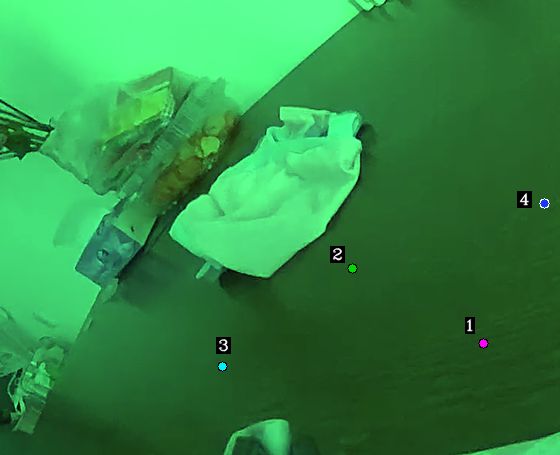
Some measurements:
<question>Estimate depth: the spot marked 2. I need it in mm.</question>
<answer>330</answer>
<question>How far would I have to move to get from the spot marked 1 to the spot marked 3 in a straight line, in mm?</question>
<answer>227</answer>
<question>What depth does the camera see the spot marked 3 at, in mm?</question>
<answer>396</answer>
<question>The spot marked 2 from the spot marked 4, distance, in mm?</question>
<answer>128</answer>
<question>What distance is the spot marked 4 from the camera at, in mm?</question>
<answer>229</answer>
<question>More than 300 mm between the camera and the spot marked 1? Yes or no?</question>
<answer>no</answer>
